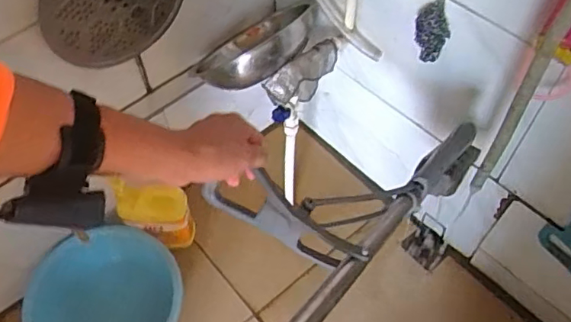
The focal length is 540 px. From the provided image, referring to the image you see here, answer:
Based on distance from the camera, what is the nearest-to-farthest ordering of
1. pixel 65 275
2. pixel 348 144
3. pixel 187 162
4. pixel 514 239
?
pixel 187 162
pixel 514 239
pixel 65 275
pixel 348 144

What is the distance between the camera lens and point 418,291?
4.136 ft

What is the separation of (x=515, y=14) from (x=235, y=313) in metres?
0.803

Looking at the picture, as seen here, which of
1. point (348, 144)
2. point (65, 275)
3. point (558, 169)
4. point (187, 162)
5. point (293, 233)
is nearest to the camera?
point (187, 162)

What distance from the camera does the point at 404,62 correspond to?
1.007 m

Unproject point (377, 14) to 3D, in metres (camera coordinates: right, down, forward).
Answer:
(0.167, -0.265, 0.989)

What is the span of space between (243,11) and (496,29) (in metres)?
0.520

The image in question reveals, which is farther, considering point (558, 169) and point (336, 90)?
point (336, 90)

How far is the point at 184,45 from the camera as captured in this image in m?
1.104

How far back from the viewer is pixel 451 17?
0.882m

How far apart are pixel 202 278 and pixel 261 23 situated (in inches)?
23.12

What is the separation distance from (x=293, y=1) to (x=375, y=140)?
36.4 cm

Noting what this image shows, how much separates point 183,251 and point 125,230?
155 millimetres

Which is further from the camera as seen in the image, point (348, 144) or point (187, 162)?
point (348, 144)

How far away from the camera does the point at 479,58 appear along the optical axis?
86.8cm

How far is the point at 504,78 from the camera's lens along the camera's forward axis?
85.0cm

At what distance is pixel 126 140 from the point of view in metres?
0.426

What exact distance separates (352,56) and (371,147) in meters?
0.238

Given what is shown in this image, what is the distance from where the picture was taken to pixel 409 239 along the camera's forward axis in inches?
50.22

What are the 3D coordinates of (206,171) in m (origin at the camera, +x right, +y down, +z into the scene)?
(-0.071, 0.009, 0.476)

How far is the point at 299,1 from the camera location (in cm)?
109.3

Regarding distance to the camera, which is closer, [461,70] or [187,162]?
[187,162]

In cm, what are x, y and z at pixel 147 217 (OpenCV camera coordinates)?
(-29.7, 12.2, 114.0)
